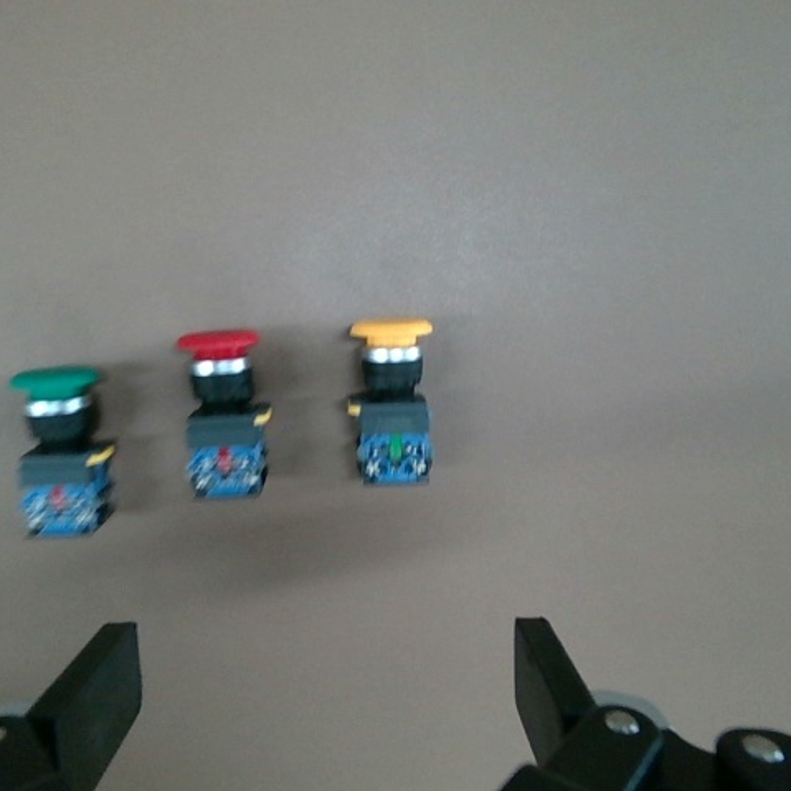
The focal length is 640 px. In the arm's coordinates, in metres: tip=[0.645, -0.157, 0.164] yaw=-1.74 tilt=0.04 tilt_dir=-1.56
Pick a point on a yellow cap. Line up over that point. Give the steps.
Yellow cap: pixel (403, 331)
Spot straight below the gripper: (333, 476)
Gap right in the picture ≈ 0.035 m
Gap up in the picture ≈ 0.076 m
Picture right, in the arm's axes = (cos(yaw), sin(yaw)) = (cos(-1.74), sin(-1.74)) = (-0.168, -0.986)
Picture up, in the arm's axes = (-sin(yaw), cos(yaw)) = (0.986, -0.168)
Move = gap right × picture right + gap up × picture up = 0.035 × (-0.168, -0.986) + 0.076 × (0.986, -0.168) = (0.069, -0.047) m
Target = tip + move = (0.645, -0.157) + (0.069, -0.047) = (0.714, -0.204) m
Length of the move = √(0.069² + (-0.047)²) = 0.083 m
Lined up to begin with (within 0.02 m)? 0.083 ≥ 0.02, so no
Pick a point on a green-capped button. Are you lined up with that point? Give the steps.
Green-capped button: pixel (61, 380)
Spot straight below the gripper: (333, 476)
Gap right in the picture ≈ -0.125 m
Gap up in the picture ≈ 0.056 m
Picture right, in the arm's axes = (cos(yaw), sin(yaw)) = (cos(-1.74), sin(-1.74)) = (-0.168, -0.986)
Picture up, in the arm's axes = (-sin(yaw), cos(yaw)) = (0.986, -0.168)
Move = gap right × picture right + gap up × picture up = -0.125 × (-0.168, -0.986) + 0.056 × (0.986, -0.168) = (0.076, 0.114) m
Target = tip + move = (0.645, -0.157) + (0.076, 0.114) = (0.721, -0.043) m
Length of the move = √(0.076² + 0.114²) = 0.137 m
Lined up (within 0.02 m)? 0.137 ≥ 0.02, so no
